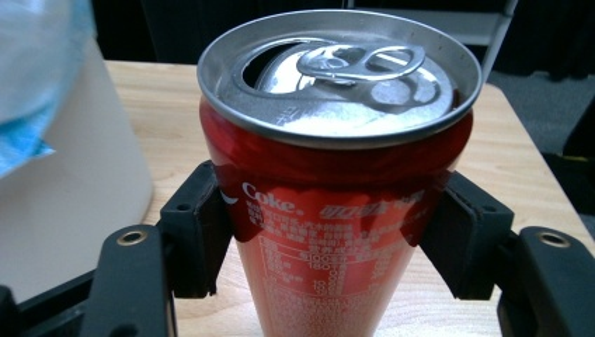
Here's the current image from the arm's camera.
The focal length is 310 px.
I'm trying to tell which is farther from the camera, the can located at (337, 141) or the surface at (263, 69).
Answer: surface at (263, 69)
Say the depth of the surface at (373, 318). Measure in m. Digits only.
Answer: 0.10
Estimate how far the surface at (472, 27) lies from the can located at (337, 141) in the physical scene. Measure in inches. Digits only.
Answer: 72
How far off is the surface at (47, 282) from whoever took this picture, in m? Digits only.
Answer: 0.17
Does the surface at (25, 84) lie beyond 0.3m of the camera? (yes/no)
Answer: No.
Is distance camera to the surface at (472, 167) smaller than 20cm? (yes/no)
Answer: No.
